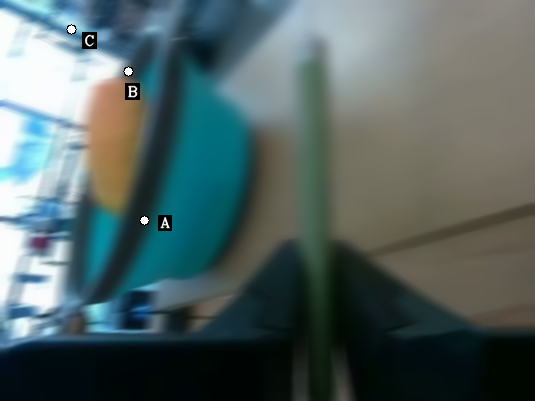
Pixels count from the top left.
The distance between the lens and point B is 11.8 inches.
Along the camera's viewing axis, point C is 145.8 inches out.
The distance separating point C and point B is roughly 164.9 inches.
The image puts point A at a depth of 7.1 inches.
